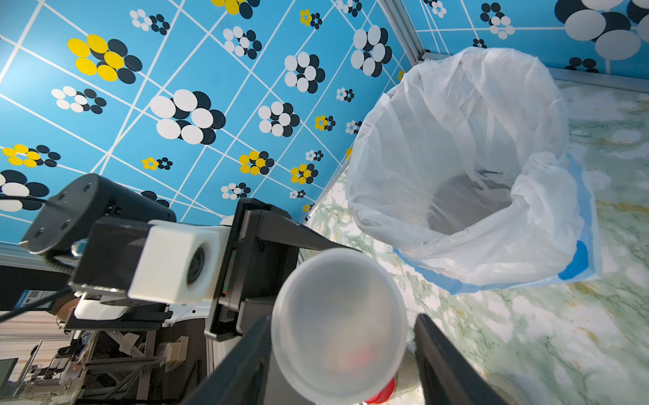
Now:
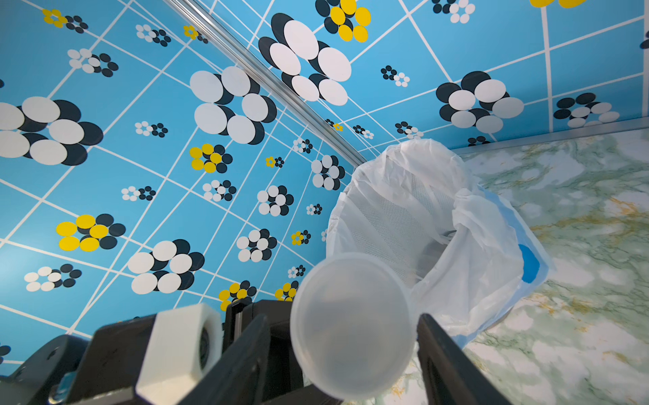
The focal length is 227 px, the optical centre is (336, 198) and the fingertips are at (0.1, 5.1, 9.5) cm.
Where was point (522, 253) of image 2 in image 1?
[576, 250]
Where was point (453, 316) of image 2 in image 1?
[458, 263]
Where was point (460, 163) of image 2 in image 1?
[563, 114]
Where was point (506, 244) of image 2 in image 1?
[561, 231]
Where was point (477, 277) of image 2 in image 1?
[503, 244]
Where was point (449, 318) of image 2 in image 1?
[453, 263]
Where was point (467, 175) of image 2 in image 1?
[564, 134]
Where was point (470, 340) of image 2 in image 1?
[465, 288]
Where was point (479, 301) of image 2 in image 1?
[492, 262]
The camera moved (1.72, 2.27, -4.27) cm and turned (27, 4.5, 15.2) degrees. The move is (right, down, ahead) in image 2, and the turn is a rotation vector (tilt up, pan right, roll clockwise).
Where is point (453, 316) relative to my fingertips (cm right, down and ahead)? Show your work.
In image 1: (458, 263)
Lens distortion: small
Without the rotation = (458, 263) rotated by (-27, -4.5, -15.2) degrees = (494, 355)
Parallax in x = 494 - 453 = 41 px
Pixels from centre = 494 - 336 = 158 px
Depth = (focal length × move right - pixels from centre × move ahead) / parallax = (227 × 1.72 - 158 × (-4.27)) / 41 = (390.44 - (-674.66)) / 41 = 1065.1 / 41 = 26.0 cm
Right of the camera ≈ 13.4 cm
Down from the camera ≈ 12.7 cm
Offset = (right, down, depth) - fingertips = (13.4, 12.7, 26.0) - (0.1, 5.1, 9.5) = (13.3, 7.6, 16.5) cm
Between the fingers? no
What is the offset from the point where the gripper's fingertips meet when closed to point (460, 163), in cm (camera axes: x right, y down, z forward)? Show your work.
In image 1: (563, 114)
Lens distortion: small, but non-square pixels can throw off triangulation
Depth by eye ≈ 26.8 cm
Right of the camera ≈ 14.6 cm
Down from the camera ≈ -3.8 cm
Offset = (right, down, depth) - fingertips = (14.6, -3.8, 26.8) - (0.1, 5.1, 9.5) = (14.5, -8.9, 17.3) cm
Between the fingers? no
